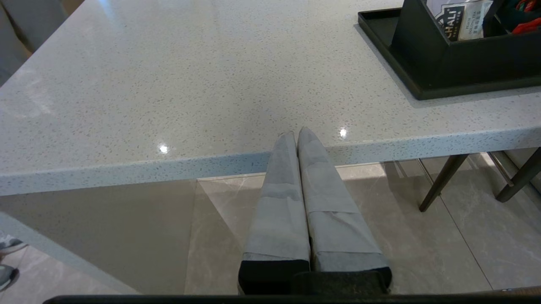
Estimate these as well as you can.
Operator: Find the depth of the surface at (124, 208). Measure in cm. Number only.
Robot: 70.0
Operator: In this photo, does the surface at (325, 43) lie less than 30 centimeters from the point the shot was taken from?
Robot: No.
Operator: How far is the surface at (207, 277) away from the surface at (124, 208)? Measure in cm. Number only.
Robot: 56.8
